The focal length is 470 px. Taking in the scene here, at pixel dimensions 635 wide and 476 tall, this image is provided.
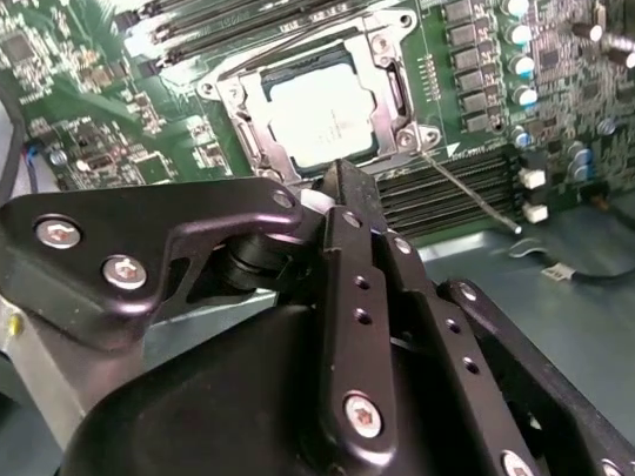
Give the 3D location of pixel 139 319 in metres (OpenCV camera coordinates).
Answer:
(-0.027, 0.012, 0.071)

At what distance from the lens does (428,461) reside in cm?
7.2

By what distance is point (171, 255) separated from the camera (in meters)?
0.086

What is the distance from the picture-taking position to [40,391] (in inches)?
2.77

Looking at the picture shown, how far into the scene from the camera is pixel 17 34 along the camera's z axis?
7.97 inches

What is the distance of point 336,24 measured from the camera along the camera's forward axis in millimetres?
198

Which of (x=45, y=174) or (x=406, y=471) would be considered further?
(x=45, y=174)

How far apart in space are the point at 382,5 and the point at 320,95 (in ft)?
0.152

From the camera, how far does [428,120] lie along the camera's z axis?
8.82 inches

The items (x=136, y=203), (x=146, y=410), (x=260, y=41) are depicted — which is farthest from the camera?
(x=260, y=41)

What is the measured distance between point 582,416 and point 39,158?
0.253 meters

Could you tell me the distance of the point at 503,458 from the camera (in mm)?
68

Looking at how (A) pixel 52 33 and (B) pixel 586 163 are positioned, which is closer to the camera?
(A) pixel 52 33

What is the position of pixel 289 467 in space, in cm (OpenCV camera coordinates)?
(-0.4, 3.0, 6.2)

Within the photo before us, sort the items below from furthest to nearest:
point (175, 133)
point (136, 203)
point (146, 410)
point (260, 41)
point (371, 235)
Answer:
point (175, 133)
point (260, 41)
point (371, 235)
point (136, 203)
point (146, 410)

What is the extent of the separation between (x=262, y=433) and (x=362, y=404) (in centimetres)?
1.4

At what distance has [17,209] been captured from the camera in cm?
7.2

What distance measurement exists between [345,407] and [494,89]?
0.193 m

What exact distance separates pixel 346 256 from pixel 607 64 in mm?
186

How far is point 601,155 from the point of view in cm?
23.4

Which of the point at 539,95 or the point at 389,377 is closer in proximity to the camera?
the point at 389,377

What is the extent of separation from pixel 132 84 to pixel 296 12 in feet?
0.277

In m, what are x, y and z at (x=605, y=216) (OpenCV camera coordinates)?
(0.147, -0.011, 0.237)
